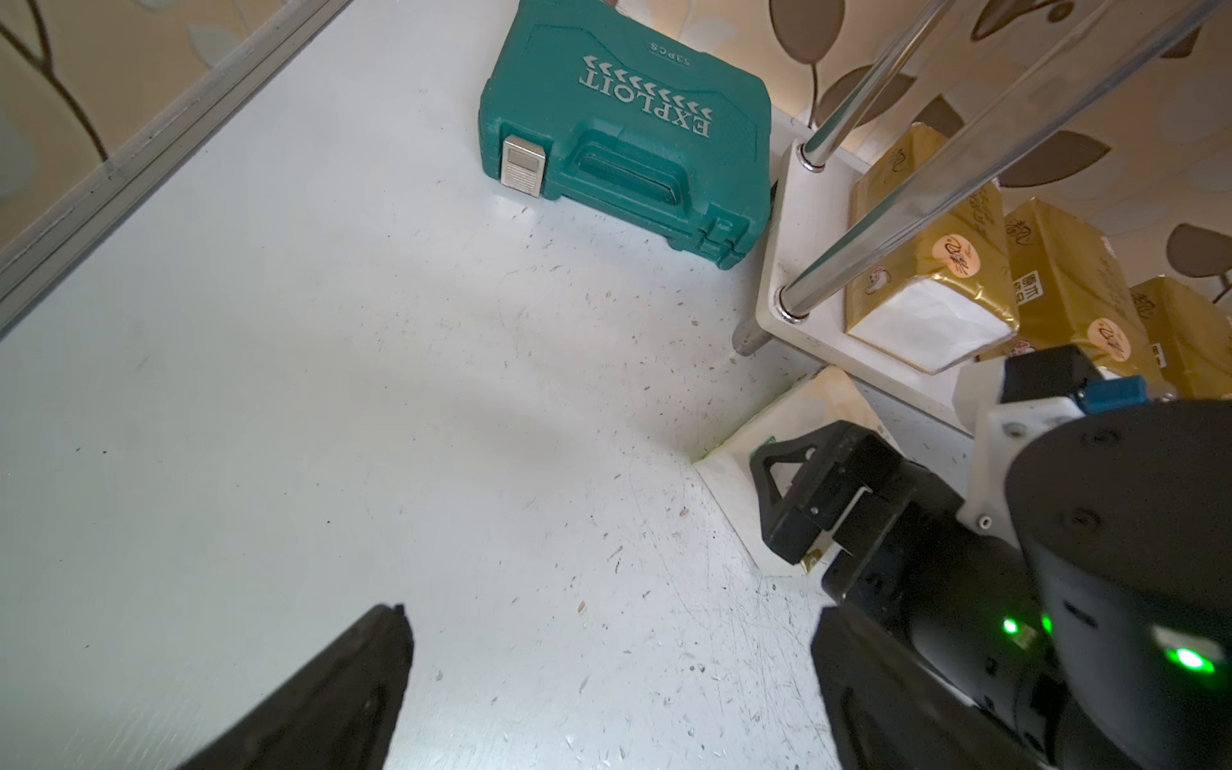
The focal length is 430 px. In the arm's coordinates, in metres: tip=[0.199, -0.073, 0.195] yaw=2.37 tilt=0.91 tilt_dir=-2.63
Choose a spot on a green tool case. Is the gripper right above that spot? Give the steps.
Green tool case: at (626, 124)
Spot straight below the gripper: (508, 593)
Error right in the picture ≈ 0.056 m
Error up in the picture ≈ 0.322 m
Picture right, in the arm's axes = (cos(yaw), sin(yaw)) = (cos(2.37), sin(2.37)) = (-0.717, 0.697)
Picture up, in the arm's axes = (-sin(yaw), cos(yaw)) = (-0.697, -0.717)
Move = error right × picture right + error up × picture up = 0.056 × (-0.717, 0.697) + 0.322 × (-0.697, -0.717) = (-0.265, -0.192) m
Goal = tip + move = (0.199, -0.073) + (-0.265, -0.192) = (-0.066, -0.265) m
Length of the move = √((-0.265)² + (-0.192)²) = 0.327 m
Lined up (within 0.02 m)? 0.327 ≥ 0.02, so no
